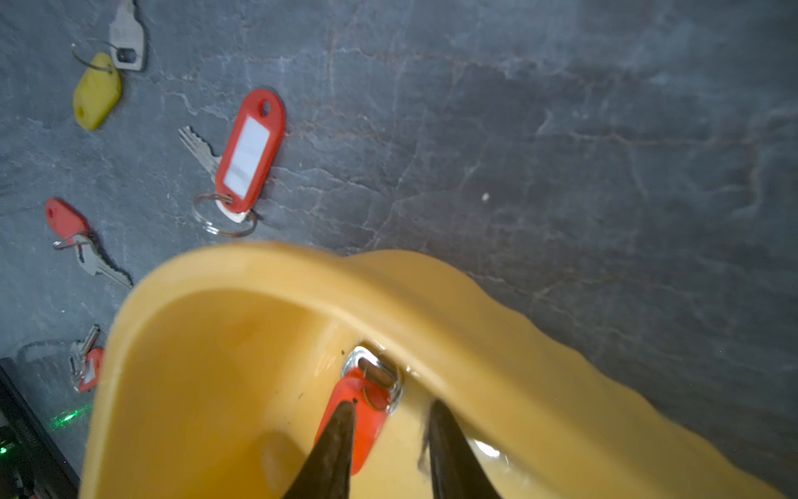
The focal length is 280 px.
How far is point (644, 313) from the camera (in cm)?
7.5
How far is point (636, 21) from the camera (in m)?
0.067
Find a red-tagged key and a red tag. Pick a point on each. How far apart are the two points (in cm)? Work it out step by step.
Red-tagged key: pixel (256, 137), depth ≈ 11.1 cm
Red tag: pixel (353, 389), depth ≈ 10.2 cm
Difference across the image ≈ 9.7 cm
Depth difference = 11.1 − 10.2 = 0.9 cm
Total distance = √(difference across the image² + depth difference²) = √(9.7² + 0.9²) = 9.7 cm
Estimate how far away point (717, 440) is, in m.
0.073
